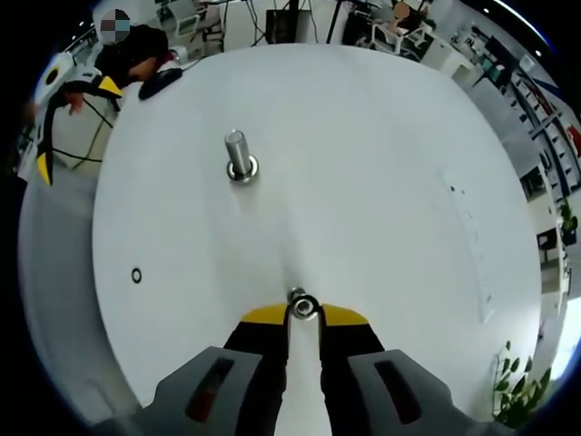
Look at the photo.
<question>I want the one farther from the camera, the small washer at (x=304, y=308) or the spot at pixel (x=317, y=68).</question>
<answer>spot at pixel (x=317, y=68)</answer>
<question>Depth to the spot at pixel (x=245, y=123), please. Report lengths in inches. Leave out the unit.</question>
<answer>9.4</answer>
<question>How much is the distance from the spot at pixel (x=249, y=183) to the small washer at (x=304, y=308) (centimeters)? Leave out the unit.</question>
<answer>14.9</answer>
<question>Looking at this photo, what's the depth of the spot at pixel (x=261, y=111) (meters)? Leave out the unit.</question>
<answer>0.247</answer>
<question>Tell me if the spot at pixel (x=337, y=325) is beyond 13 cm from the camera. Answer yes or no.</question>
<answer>No.</answer>
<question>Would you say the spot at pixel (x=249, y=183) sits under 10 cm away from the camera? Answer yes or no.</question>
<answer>No.</answer>
